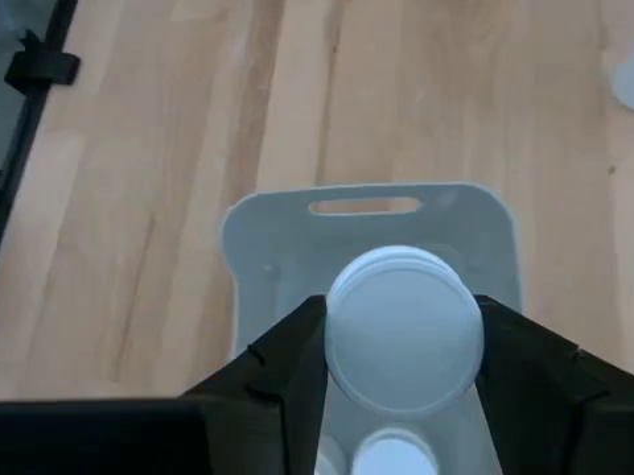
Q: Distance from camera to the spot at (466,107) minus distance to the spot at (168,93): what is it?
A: Roughly -51 millimetres
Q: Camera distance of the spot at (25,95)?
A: Roughly 363 millimetres
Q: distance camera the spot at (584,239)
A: Roughly 248 millimetres
